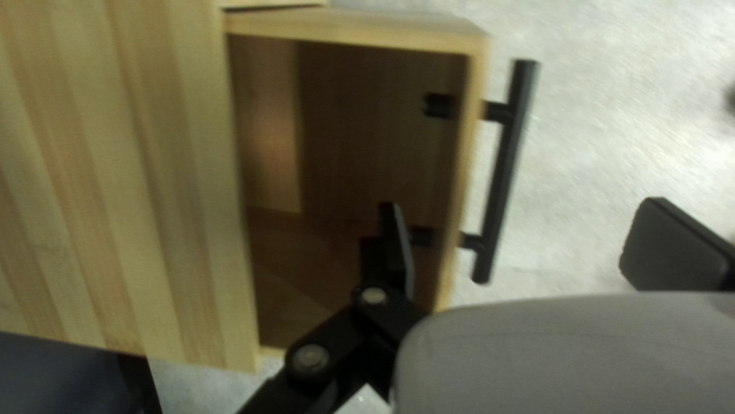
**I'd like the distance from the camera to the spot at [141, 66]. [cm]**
Roughly 14.1 cm from the viewpoint.

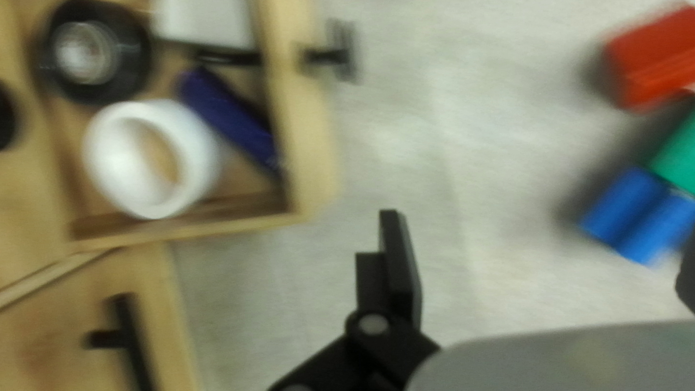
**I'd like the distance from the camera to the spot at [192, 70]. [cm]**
Roughly 27.4 cm from the viewpoint.

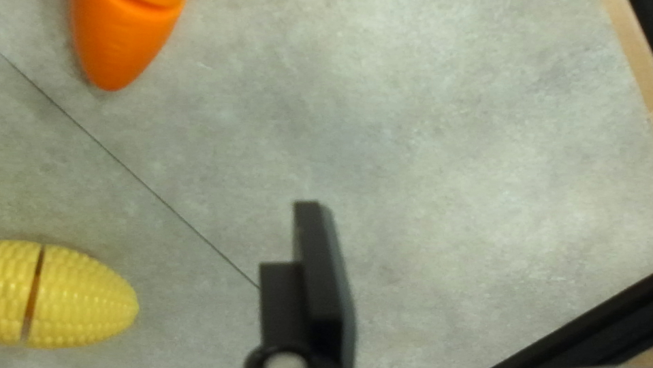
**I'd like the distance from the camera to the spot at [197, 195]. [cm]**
Roughly 27.0 cm from the viewpoint.

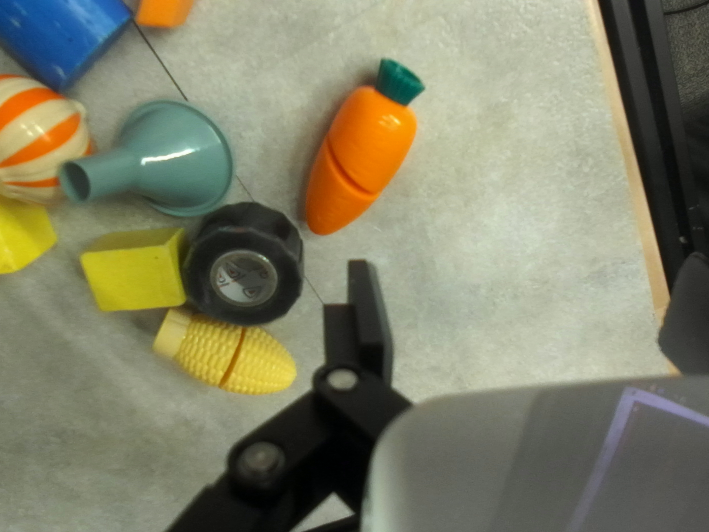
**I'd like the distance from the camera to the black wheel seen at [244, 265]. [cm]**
Roughly 24.2 cm from the viewpoint.

